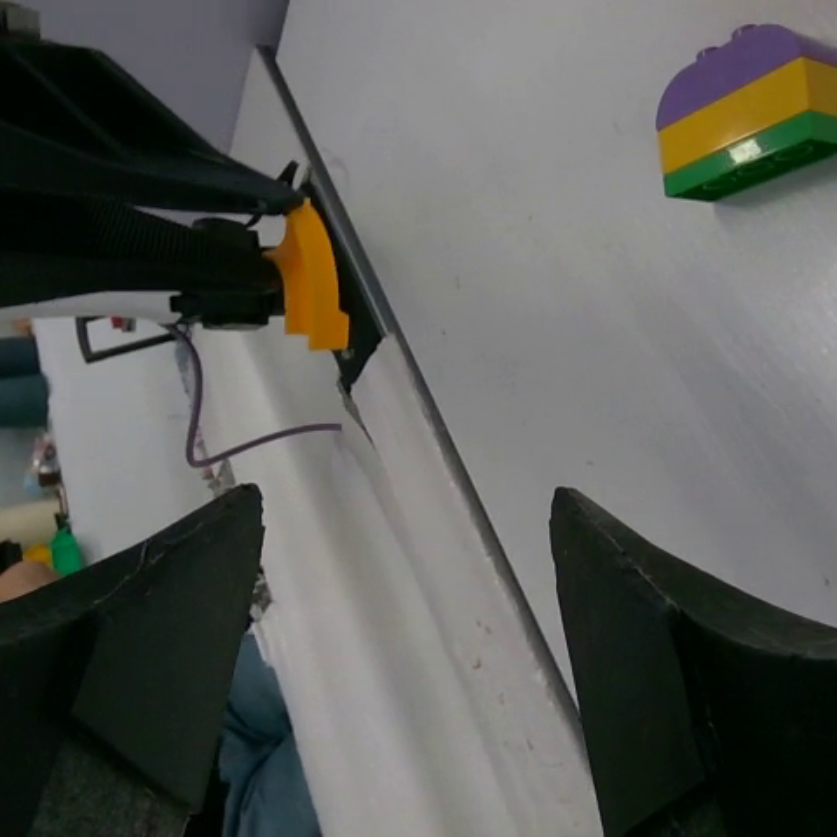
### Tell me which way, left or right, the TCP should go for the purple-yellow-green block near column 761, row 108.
right

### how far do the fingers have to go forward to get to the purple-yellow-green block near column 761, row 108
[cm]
16.6 cm

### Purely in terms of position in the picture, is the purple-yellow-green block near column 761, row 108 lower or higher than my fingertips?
higher

